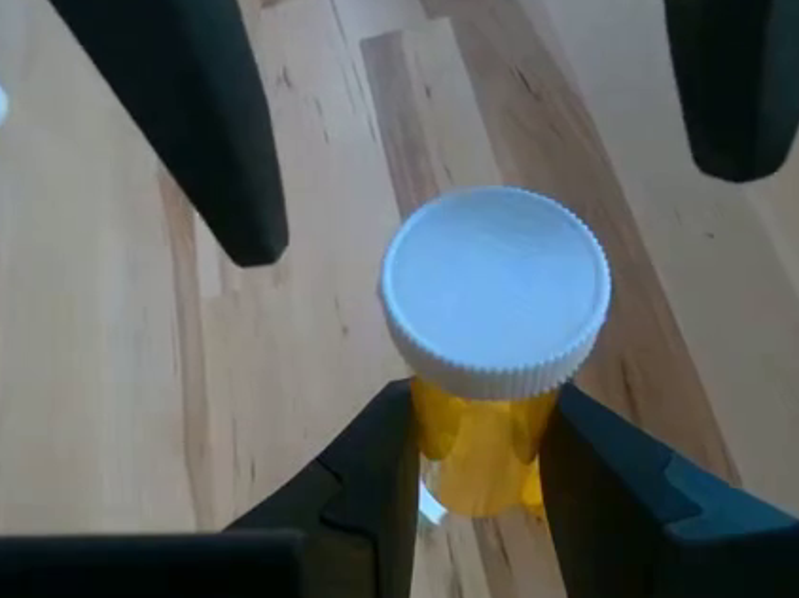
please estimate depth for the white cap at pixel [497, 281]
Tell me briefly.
6.8 cm.

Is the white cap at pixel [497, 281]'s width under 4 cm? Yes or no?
Yes

